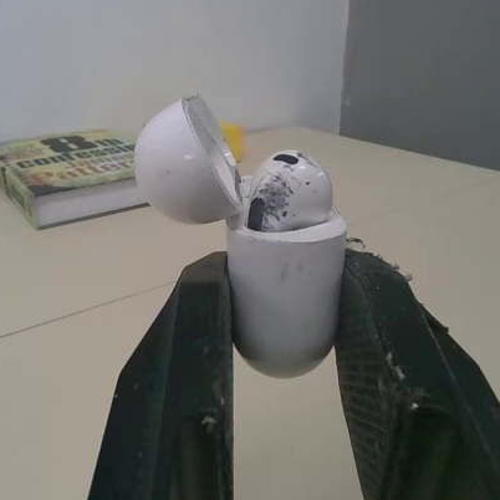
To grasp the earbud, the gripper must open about 1.3 centimetres.
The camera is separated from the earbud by 7.7 centimetres.
